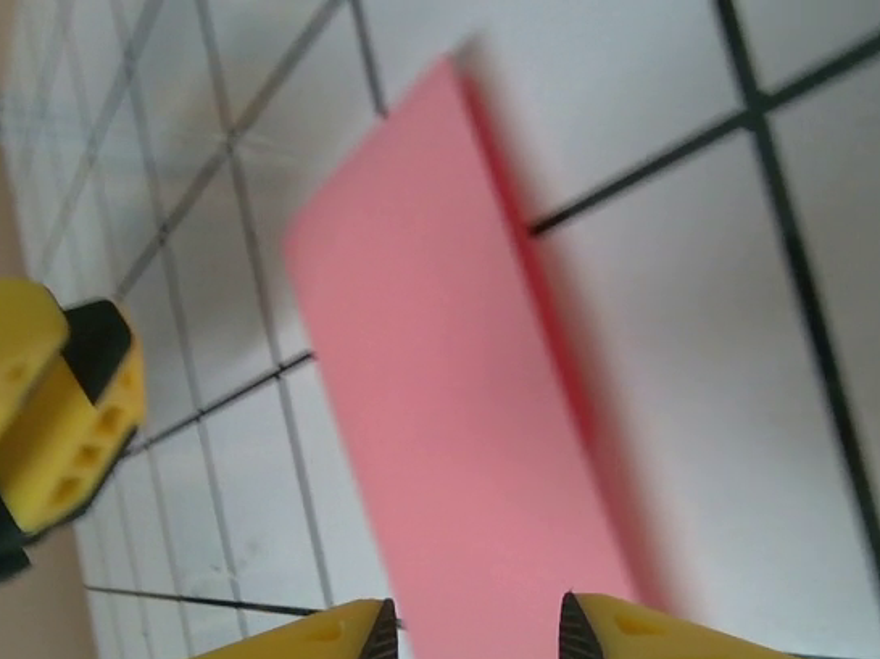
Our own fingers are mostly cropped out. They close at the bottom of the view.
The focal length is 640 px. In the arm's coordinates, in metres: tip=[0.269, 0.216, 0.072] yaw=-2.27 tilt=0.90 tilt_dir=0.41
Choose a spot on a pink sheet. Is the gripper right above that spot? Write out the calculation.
Pink sheet: pixel (406, 253)
Spot straight below the gripper: (692, 534)
Error right in the picture ~ -0.089 m
Error up in the picture ~ 0.066 m
Picture right, in the arm's axes = (cos(yaw), sin(yaw)) = (cos(-2.27), sin(-2.27)) = (-0.644, -0.765)
Picture up, in the arm's axes = (-sin(yaw), cos(yaw)) = (0.765, -0.644)
Move = error right * picture right + error up * picture up = -0.089 * (-0.644, -0.765) + 0.066 * (0.765, -0.644) = (0.108, 0.026) m
New position = tip + move = (0.269, 0.216) + (0.108, 0.026) = (0.377, 0.242) m
Distance to move = sqrt(0.108**2 + 0.026**2) = 0.111 m
Lined up (within 0.02 m)? 0.111 >= 0.02, so no
